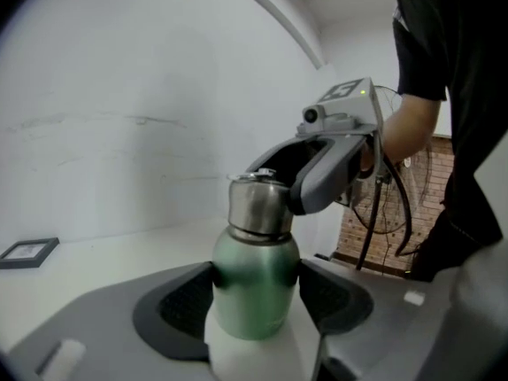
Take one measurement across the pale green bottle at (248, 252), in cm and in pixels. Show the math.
Real size ~ 5.5 cm
Endpoints: (214, 248), (299, 260)
Size in pixels = sqrt((299 - 214)**2 + (260 - 248)**2) = 86 px
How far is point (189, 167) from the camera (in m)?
0.35
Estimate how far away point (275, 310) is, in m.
0.08
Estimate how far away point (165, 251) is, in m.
0.23
